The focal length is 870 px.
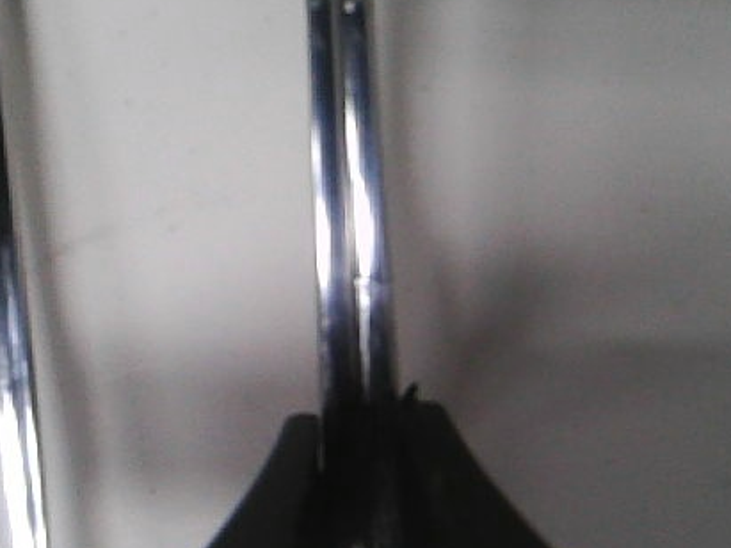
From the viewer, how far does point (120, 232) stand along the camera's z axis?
13.8cm

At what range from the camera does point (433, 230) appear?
13.2 centimetres

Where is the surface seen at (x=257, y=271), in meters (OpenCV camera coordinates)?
(-0.017, 0.000, 0.136)

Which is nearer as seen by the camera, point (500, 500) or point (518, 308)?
point (500, 500)

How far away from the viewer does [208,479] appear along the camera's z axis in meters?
0.141

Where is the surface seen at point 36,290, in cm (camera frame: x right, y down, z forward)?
(-5.3, 0.3, 14.0)

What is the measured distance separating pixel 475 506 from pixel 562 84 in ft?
0.216

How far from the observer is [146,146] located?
0.444ft

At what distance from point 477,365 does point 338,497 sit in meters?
0.030

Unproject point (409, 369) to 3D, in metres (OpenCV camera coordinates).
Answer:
(0.007, 0.015, 0.135)

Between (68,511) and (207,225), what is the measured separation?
0.052m

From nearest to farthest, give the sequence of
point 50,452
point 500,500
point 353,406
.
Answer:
point 500,500, point 353,406, point 50,452

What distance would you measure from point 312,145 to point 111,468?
6.2cm

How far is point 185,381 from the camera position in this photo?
0.139m

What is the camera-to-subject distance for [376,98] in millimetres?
127

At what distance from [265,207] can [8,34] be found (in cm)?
4.9

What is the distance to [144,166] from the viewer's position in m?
0.136

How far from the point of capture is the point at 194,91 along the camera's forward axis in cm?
13.3

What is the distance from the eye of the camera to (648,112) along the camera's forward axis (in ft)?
0.413

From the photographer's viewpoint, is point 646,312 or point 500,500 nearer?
point 500,500

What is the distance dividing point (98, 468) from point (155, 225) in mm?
41

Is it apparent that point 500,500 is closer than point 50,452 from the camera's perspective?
Yes

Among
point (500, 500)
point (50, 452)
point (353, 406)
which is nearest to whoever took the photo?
point (500, 500)
